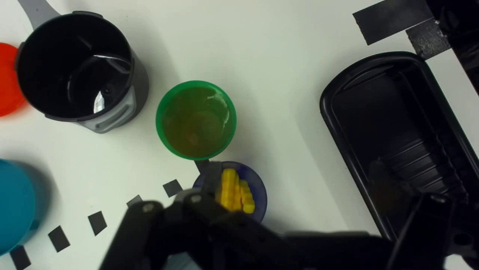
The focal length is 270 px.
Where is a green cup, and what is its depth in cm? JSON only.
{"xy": [195, 113], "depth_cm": 34.4}
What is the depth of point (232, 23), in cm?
36.9
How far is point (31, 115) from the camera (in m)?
0.355
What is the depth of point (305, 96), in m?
0.363
